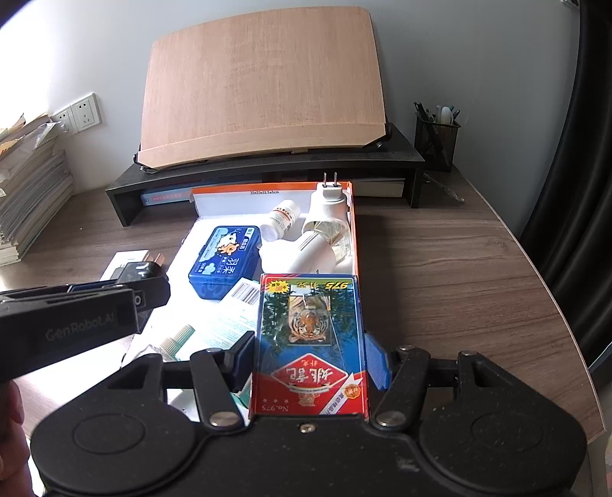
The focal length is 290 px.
- Please give distance of the small white bottle near [281, 218] from the brown board near [285, 78].
A) 3 inches
B) 9 inches
C) 6 inches
D) 14 inches
- B
- width check, the small white bottle near [281, 218] vs 0.7 inches: is it wider
A) No
B) Yes
- B
- Depth of the brown board near [285, 78] from the viewer?
A) 8 inches
B) 14 inches
- B
